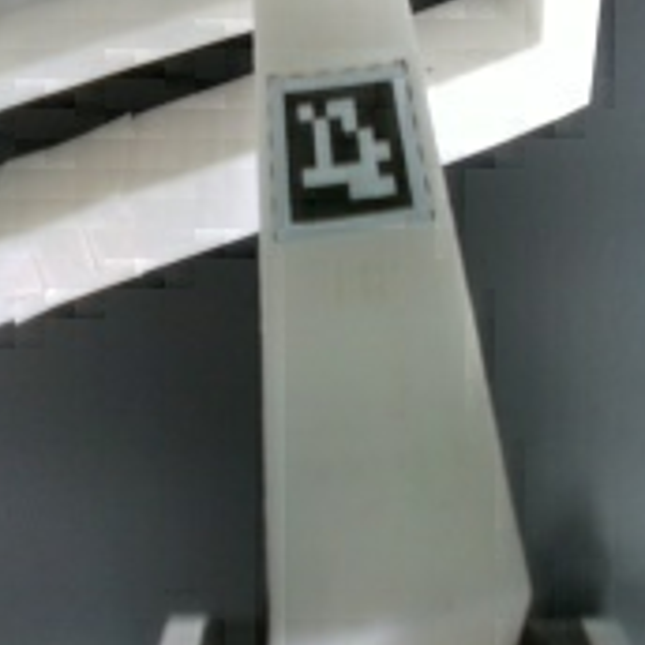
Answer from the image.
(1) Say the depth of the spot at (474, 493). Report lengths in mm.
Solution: around 75 mm
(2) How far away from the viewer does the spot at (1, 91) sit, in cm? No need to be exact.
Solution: around 20 cm
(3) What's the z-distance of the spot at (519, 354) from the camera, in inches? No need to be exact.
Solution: around 12 in
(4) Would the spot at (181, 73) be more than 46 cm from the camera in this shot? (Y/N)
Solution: N
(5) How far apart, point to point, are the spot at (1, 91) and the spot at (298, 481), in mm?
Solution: around 168 mm
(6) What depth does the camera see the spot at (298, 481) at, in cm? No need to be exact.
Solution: around 8 cm
